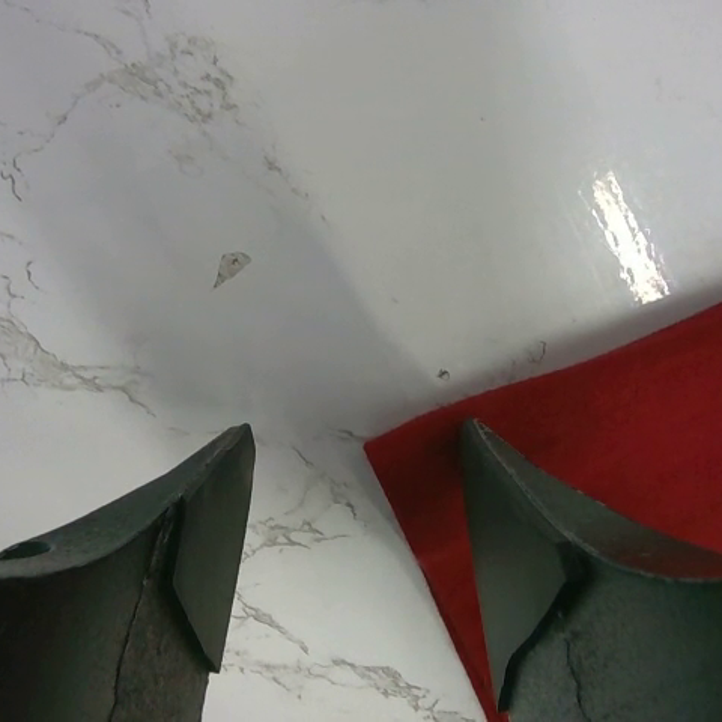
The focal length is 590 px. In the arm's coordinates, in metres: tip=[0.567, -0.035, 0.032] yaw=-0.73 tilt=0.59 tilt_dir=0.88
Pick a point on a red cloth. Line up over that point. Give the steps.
Red cloth: pixel (694, 427)
Spot straight below the gripper: (355, 416)
Gap right in the picture: about 0.092 m
Gap up in the picture: about -0.002 m
Picture right, in the arm's axes = (cos(yaw), sin(yaw)) = (cos(-0.73), sin(-0.73)) = (0.745, -0.667)
Picture up, in the arm's axes = (-sin(yaw), cos(yaw)) = (0.667, 0.745)
Move = gap right * picture right + gap up * picture up = 0.092 * (0.745, -0.667) + (-0.002) * (0.667, 0.745) = (0.067, -0.063) m
New position = tip + move = (0.567, -0.035) + (0.067, -0.063) = (0.634, -0.098) m
Distance to move = sqrt(0.067^2 + (-0.063)^2) = 0.092 m
Already lined up (within 0.02 m)? 0.092 >= 0.02, so no
